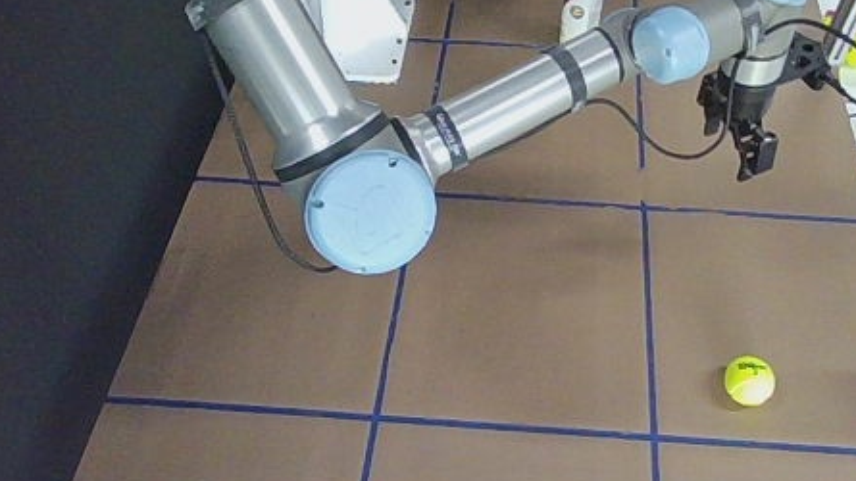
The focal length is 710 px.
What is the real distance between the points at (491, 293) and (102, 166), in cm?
65.3
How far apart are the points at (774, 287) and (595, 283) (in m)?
0.29
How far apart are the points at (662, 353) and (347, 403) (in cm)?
47.5
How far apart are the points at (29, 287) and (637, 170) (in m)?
0.96
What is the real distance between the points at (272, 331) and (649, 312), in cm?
58.9
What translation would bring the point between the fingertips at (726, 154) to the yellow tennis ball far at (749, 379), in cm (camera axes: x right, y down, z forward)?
2.8, 31.7, -1.3
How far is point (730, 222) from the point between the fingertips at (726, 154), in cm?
23.9
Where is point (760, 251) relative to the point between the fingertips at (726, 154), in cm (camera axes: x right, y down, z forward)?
11.1, 14.5, 17.5
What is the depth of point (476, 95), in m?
0.81
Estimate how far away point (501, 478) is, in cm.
97.4
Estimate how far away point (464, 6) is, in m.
1.54
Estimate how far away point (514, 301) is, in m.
1.13
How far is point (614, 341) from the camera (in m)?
1.09
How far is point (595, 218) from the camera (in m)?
1.22
